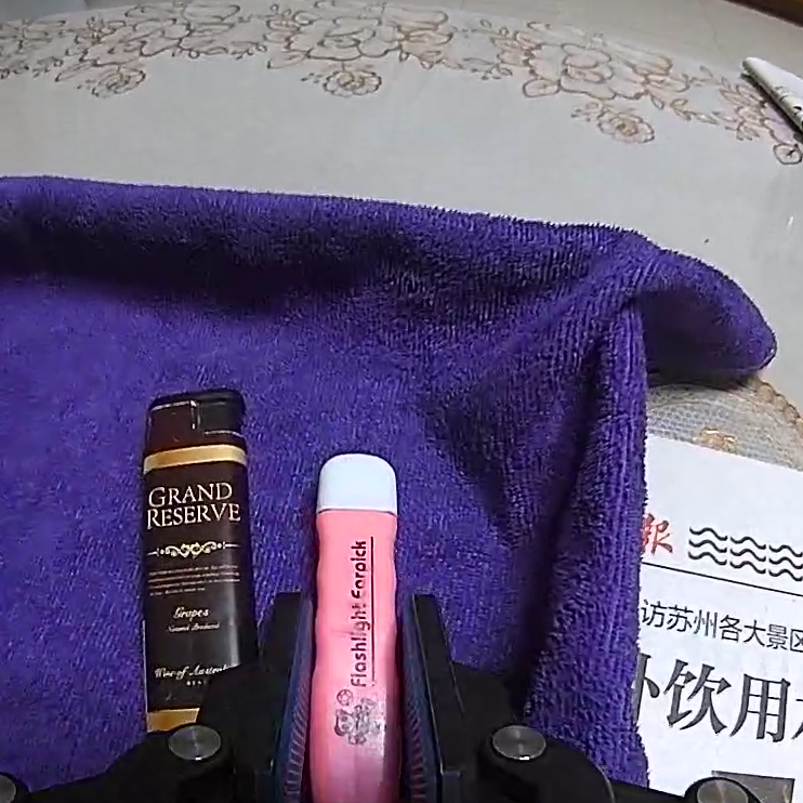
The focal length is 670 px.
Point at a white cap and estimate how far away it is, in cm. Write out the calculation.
Position in the image: (352, 482)
Edge pixels: (319, 481), (395, 484)
Apparent span = √((395 − 319)² + (484 − 481)²) = 76 px
True span ≈ 1.5 cm
Distance = focal length × true span ÷ apparent span = 670 × 1.5 ÷ 76 = 13.2 cm
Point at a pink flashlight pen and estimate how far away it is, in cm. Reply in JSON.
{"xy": [352, 755], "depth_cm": 10.6}
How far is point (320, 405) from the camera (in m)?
0.156
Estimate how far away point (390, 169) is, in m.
0.213
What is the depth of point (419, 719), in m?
0.087
